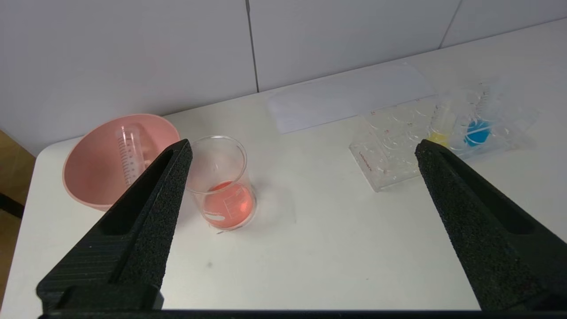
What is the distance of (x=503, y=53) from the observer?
22.91 inches

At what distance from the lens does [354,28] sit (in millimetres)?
498

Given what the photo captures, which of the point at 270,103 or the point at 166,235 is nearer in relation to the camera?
the point at 166,235

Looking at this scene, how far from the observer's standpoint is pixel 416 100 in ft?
1.68

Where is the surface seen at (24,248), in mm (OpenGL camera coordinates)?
(-343, -122, -379)

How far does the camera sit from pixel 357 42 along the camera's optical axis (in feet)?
1.73

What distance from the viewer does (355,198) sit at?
1.331 feet

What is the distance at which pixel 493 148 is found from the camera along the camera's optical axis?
44.4 cm

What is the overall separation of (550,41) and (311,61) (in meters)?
0.52

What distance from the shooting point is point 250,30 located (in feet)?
1.47

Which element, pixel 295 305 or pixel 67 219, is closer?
pixel 295 305

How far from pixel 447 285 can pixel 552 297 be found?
331 mm

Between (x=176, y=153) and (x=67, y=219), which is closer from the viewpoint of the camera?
(x=176, y=153)

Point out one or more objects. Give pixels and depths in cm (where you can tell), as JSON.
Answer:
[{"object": "beaker", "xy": [223, 181]}, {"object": "empty clear tube", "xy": [128, 150]}, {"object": "pink bowl", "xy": [84, 185], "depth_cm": 37.5}]

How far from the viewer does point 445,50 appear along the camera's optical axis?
1.946ft

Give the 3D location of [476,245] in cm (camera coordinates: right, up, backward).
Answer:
(5.7, -2.5, -8.2)

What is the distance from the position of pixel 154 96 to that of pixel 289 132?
235mm

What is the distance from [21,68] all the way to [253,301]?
43.0 cm
